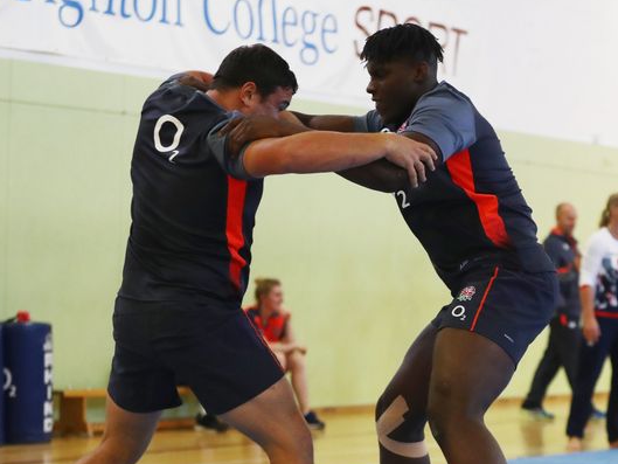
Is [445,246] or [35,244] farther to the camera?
[35,244]

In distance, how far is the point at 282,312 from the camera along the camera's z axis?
19291mm

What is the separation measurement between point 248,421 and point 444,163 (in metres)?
1.30

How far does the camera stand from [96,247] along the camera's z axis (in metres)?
18.3

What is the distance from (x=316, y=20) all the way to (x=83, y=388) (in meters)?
4.88

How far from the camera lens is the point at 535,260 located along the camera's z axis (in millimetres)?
8029

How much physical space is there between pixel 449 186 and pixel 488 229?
0.24 metres

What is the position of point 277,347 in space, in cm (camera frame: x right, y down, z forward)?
(-28, 101, 1874)

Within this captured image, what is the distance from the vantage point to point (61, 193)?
17850mm

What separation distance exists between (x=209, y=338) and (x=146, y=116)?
88cm

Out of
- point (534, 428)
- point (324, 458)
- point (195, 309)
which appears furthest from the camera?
point (534, 428)

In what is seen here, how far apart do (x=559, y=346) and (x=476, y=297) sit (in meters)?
13.3

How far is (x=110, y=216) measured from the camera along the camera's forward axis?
18463 millimetres

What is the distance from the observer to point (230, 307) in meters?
7.20

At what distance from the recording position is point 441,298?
23.4m

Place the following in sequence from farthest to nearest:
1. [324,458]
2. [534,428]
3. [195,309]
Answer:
[534,428] → [324,458] → [195,309]

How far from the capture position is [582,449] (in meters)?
16.2

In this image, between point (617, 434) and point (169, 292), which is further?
point (617, 434)

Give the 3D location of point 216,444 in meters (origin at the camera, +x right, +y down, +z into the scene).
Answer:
(-0.72, 1.66, 16.70)

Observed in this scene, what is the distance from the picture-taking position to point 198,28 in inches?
759

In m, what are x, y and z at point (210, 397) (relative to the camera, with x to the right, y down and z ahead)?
(-0.32, 0.54, 7.02)

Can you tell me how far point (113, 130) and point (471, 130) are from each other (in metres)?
11.2

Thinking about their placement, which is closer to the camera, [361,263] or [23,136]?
[23,136]
